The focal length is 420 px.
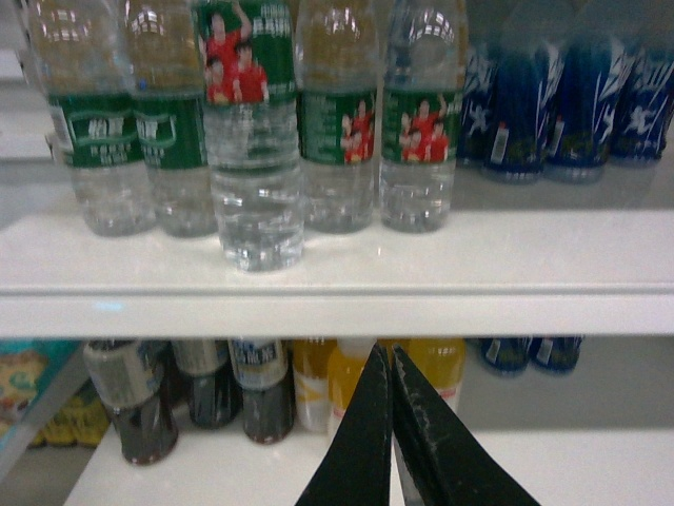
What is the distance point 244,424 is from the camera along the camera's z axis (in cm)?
52.3

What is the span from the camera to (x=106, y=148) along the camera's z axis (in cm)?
32.1

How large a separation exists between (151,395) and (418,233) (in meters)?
0.341

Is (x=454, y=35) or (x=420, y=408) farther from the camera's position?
(x=454, y=35)

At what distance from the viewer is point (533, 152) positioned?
18.22 inches

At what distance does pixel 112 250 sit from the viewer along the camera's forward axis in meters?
0.340

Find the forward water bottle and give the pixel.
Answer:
[253,136]

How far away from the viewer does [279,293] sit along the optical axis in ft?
0.965

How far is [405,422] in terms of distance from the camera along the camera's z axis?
7.8cm

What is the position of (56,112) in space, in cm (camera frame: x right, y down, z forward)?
(-21.2, -11.2, 30.4)

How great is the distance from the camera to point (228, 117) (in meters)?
0.247

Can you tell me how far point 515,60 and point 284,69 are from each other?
0.295 metres

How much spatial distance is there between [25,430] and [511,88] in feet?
2.123

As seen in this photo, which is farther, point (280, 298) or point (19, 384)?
point (19, 384)

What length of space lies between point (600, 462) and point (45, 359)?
2.303ft

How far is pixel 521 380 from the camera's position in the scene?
62.6 centimetres

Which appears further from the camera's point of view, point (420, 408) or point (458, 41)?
point (458, 41)

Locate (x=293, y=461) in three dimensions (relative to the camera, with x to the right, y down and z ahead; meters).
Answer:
(-0.063, 0.238, 0.506)
